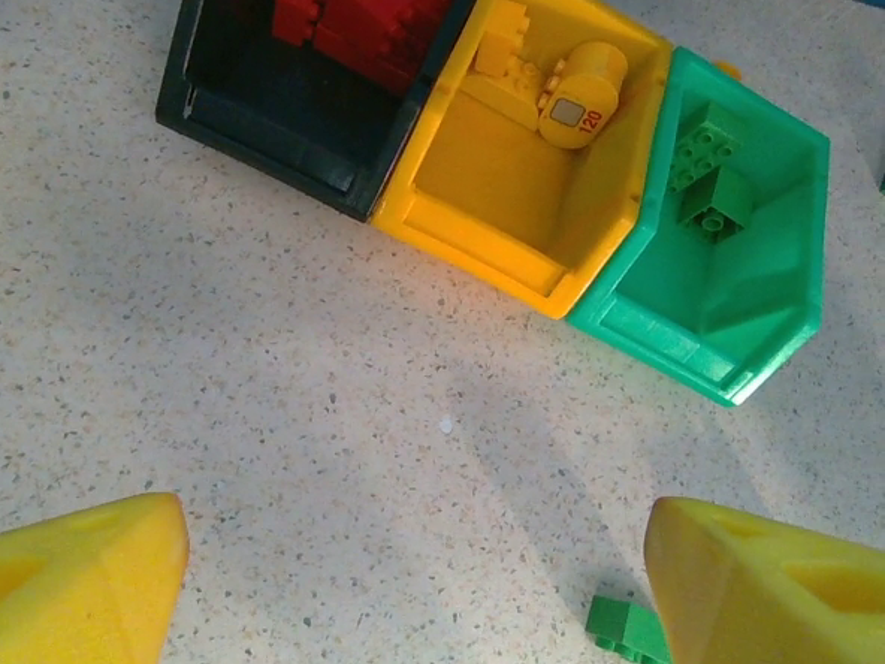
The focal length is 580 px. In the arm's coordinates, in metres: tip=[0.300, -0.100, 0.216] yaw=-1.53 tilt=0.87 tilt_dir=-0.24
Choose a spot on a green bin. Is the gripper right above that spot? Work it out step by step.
Green bin: at (736, 314)
Where the gripper would land: (277, 526)
Gap right in the image ≈ 0.266 m
Gap up in the image ≈ 0.127 m
Image right, in the arm's axes = (cos(yaw), sin(yaw)) = (cos(-1.53), sin(-1.53)) = (0.041, -0.999)
Image up, in the arm's axes = (-sin(yaw), cos(yaw)) = (0.999, 0.041)
Move = gap right * image right + gap up * image up = 0.266 * (0.041, -0.999) + 0.127 * (0.999, 0.041) = (0.138, -0.261) m
Target = tip + move = (0.300, -0.100) + (0.138, -0.261) = (0.438, -0.361) m
Distance to move = sqrt(0.138^2 + (-0.261)^2) = 0.295 m
Lined up (within 0.02 m)? 0.295 >= 0.02, so no
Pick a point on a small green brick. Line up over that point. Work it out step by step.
Small green brick: at (628, 625)
Where the gripper would land: (277, 526)
Gap right in the image ≈ 0.168 m
Gap up in the image ≈ -0.044 m
Image right, in the arm's axes = (cos(yaw), sin(yaw)) = (cos(-1.53), sin(-1.53)) = (0.041, -0.999)
Image up, in the arm's axes = (-sin(yaw), cos(yaw)) = (0.999, 0.041)
Move = gap right * image right + gap up * image up = 0.168 * (0.041, -0.999) + (-0.044) * (0.999, 0.041) = (-0.037, -0.170) m
Target = tip + move = (0.300, -0.100) + (-0.037, -0.170) = (0.263, -0.270) m
Distance to move = sqrt((-0.037)^2 + (-0.170)^2) = 0.174 m
Lined up already (within 0.02 m)? 0.174 >= 0.02, so no
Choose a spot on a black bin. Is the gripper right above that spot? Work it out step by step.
Black bin: at (265, 121)
Where the gripper would land: (277, 526)
Gap right in the image ≈ -0.028 m
Gap up in the image ≈ 0.192 m
Image right, in the arm's axes = (cos(yaw), sin(yaw)) = (cos(-1.53), sin(-1.53)) = (0.041, -0.999)
Image up, in the arm's axes = (-sin(yaw), cos(yaw)) = (0.999, 0.041)
Move = gap right * image right + gap up * image up = -0.028 * (0.041, -0.999) + 0.192 * (0.999, 0.041) = (0.191, 0.036) m
Target = tip + move = (0.300, -0.100) + (0.191, 0.036) = (0.491, -0.064) m
Distance to move = sqrt(0.191^2 + 0.036^2) = 0.194 m
Lined up (within 0.02 m)? 0.194 >= 0.02, so no
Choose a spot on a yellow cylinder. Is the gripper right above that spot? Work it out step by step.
Yellow cylinder: at (582, 88)
Where the gripper would land: (277, 526)
Gap right in the image ≈ 0.154 m
Gap up in the image ≈ 0.253 m
Image right, in the arm's axes = (cos(yaw), sin(yaw)) = (cos(-1.53), sin(-1.53)) = (0.041, -0.999)
Image up, in the arm's axes = (-sin(yaw), cos(yaw)) = (0.999, 0.041)
Move = gap right * image right + gap up * image up = 0.154 * (0.041, -0.999) + 0.253 * (0.999, 0.041) = (0.259, -0.143) m
Target = tip + move = (0.300, -0.100) + (0.259, -0.143) = (0.559, -0.243) m
Distance to move = sqrt(0.259^2 + (-0.143)^2) = 0.296 m
Lined up (within 0.02 m)? 0.296 >= 0.02, so no
